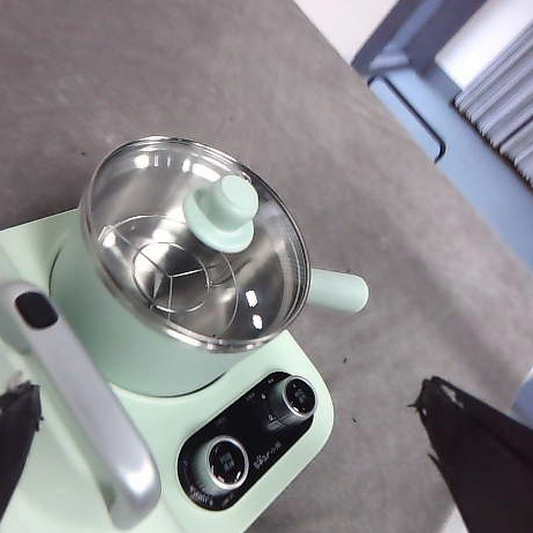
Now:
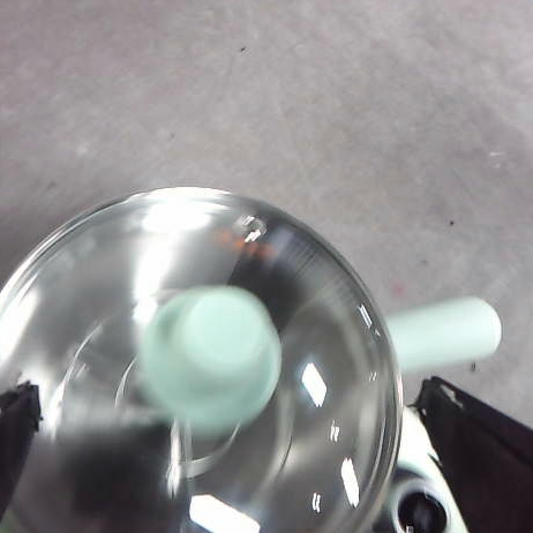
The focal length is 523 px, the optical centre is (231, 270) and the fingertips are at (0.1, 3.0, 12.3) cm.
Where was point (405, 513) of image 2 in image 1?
[290, 391]
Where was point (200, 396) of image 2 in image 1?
[214, 228]
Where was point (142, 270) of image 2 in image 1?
[172, 192]
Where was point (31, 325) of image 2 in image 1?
[112, 186]
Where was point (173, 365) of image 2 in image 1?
[203, 210]
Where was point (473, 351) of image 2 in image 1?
[350, 303]
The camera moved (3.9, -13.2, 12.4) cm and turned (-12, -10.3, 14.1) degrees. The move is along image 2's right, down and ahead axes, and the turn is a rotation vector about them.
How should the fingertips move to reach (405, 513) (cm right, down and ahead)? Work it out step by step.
In image 1: (290, 391)
Lens distortion: small
Without the rotation = (290, 391) rotated by (12, 10.3, -14.1) degrees = (400, 253)
Shift in y = 253 - 513 = -260 px
Pixels from centre = 253 - 270 = -17 px
Depth = (focal length × move down - pixels from centre × move ahead) / shift = (523 × (-13.2) - (-17) × 12.4) / (-260) = (-6903.6 - (-210.8)) / (-260) = -6692.8 / (-260) = 25.7 cm
Right of the camera = (x - centre x) × depth / focal length = (405 - 231) × 25.7 / 523 = 8.6 cm
Down from the camera = (y - centre y) × depth / focal length = (513 - 270) × 25.7 / 523 = 11.9 cm
Offset = (right, down, depth) - fingertips = (8.6, 11.9, 25.7) - (0.1, 3.0, 12.3) = (8.5, 8.9, 13.4) cm
Between the fingers? no
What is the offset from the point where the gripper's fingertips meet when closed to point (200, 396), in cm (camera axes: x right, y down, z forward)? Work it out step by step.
In image 1: (214, 228)
Lens distortion: small
Without the rotation = (214, 228) rotated by (12, 10.3, -14.1) degrees = (285, 108)
Shift in y = 108 - 396 = -288 px
Pixels from centre = 108 - 270 = -162 px
Depth = (focal length × move down - pixels from centre × move ahead) / shift = (523 × (-13.2) - (-162) × 12.4) / (-288) = (-6903.6 - (-2008.8)) / (-288) = -4894.8 / (-288) = 17.0 cm
Right of the camera = (x - centre x) × depth / focal length = (200 - 231) × 17.0 / 523 = -1.0 cm
Down from the camera = (y - centre y) × depth / focal length = (396 - 270) × 17.0 / 523 = 4.1 cm
Offset = (right, down, depth) - fingertips = (-1.0, 4.1, 17.0) - (0.1, 3.0, 12.3) = (-1.1, 1.1, 4.7) cm
Between the fingers? no
